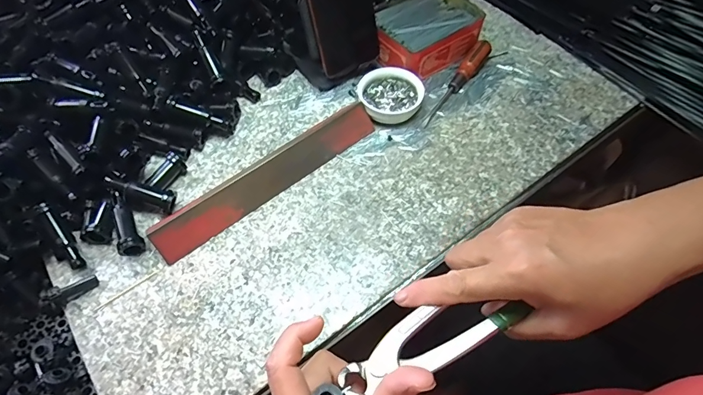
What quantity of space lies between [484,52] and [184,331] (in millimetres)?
465

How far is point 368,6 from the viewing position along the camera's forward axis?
0.485m

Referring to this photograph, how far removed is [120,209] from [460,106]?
0.390 meters

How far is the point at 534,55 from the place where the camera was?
0.548 m

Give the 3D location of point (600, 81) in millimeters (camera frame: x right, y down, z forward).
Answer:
(304, -141, 523)

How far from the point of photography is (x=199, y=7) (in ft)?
1.532

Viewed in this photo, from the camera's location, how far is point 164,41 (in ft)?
1.535

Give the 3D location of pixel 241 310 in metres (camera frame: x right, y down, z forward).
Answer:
(-0.098, 0.100, 0.351)

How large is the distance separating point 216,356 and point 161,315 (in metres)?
0.065

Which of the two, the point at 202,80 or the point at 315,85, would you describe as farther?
the point at 315,85

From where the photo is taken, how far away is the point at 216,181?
430 mm

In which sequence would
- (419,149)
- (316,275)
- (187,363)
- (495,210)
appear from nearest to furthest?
(187,363) < (316,275) < (495,210) < (419,149)

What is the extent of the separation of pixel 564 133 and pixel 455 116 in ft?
0.396

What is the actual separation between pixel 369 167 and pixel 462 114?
136 millimetres

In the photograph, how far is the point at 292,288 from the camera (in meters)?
0.362

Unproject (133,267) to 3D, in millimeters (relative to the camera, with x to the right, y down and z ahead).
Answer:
(-208, 67, 371)

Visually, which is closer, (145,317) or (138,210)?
(145,317)

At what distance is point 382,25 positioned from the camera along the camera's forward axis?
0.518 m

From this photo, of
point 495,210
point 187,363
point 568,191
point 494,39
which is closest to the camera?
point 187,363

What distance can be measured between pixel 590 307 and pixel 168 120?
417 millimetres

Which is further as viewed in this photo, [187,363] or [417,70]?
[417,70]

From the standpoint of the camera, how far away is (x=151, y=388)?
31.3 centimetres

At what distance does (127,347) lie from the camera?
33.1 cm
